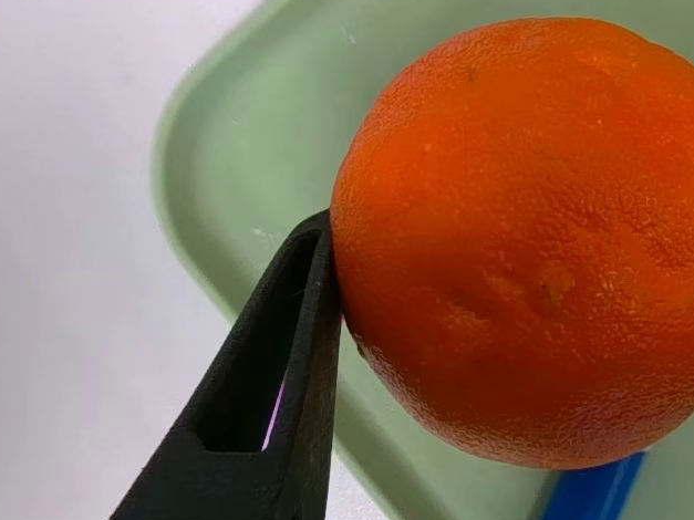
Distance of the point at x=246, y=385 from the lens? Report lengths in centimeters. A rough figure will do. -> 10 cm
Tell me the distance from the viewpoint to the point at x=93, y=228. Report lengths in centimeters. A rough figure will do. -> 20 cm
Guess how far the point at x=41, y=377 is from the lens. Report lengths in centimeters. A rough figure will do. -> 21 cm
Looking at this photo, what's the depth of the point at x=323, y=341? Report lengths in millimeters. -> 101 mm
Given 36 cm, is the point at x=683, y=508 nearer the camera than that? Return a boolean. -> True
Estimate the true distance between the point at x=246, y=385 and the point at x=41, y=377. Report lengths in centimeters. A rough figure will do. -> 14 cm
